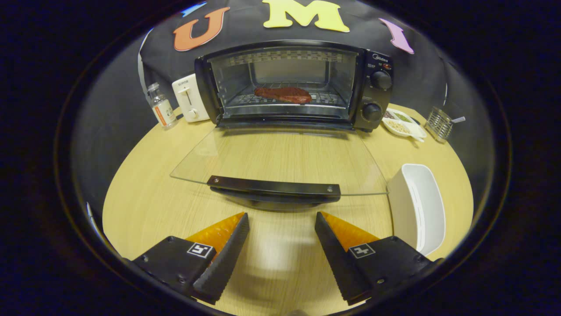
Q1. Determine whether the food at (283, 94) or the door handle at (275, 187) is closer to the camera. Answer in a sentence.
A1. Between the door handle at (275, 187) and the food at (283, 94), the nearer to the camera turns out to be the door handle.

Q2. How far away does point (192, 183) sit from the point where this was shot? Answer in a sentence.
A2. The camera sees point (192, 183) at a depth of 18.7 cm.

Q3. Is point (247, 163) less than 30 cm from the camera?
A3. yes

Q4. From the camera, how far is point (296, 115)? Answer in a sentence.
A4. From where the picture was taken, point (296, 115) is about 25.1 cm away.

Q5. Give me the range from the camera to point (349, 108). Answer in a sentence.
A5. In camera coordinates, point (349, 108) has a depth of 22.6 cm.

Q6. Distance between the food at (283, 94) and the door handle at (275, 187) please
Answer in a sentence.
A6. Taking depth into account, the food at (283, 94) and the door handle at (275, 187) are 22.1 cm apart.

